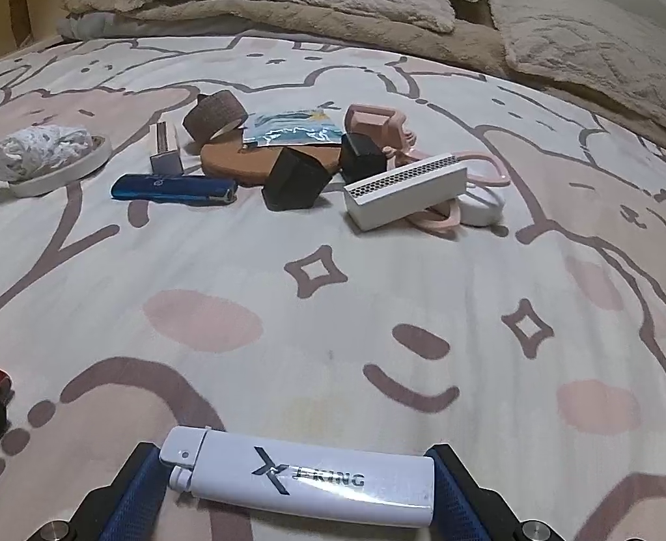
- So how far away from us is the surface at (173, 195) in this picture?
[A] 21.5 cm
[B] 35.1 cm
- [A]
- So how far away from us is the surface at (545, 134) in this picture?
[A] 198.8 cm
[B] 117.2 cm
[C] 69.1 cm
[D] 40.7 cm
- [D]
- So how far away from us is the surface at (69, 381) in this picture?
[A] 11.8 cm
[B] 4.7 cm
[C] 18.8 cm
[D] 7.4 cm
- [A]
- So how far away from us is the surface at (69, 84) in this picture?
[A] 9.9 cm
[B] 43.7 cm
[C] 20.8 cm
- [B]
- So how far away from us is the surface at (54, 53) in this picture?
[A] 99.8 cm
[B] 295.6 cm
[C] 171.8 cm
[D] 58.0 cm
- [D]
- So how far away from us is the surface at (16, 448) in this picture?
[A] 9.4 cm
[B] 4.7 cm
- [A]
